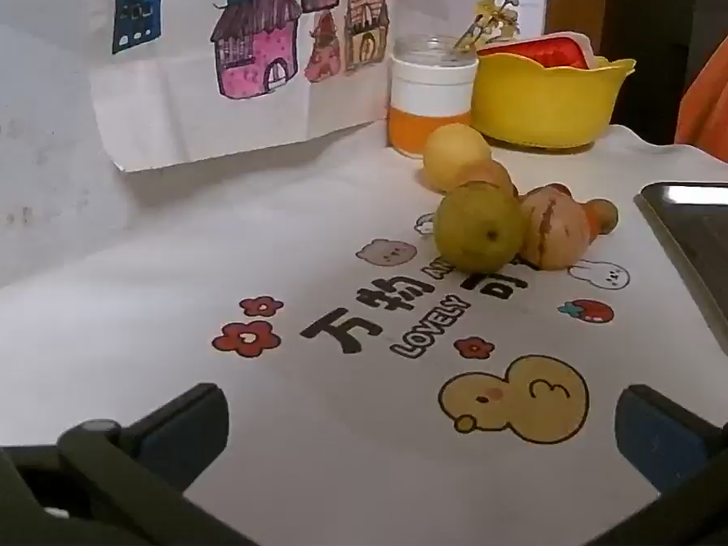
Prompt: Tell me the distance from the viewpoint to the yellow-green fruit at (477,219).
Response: 0.323 m.

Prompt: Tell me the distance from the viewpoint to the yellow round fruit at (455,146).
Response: 0.457 m.

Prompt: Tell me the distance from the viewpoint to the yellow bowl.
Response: 0.575 m.

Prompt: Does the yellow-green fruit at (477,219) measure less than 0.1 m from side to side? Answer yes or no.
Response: Yes.

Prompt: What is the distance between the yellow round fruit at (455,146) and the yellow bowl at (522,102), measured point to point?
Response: 0.153 m.

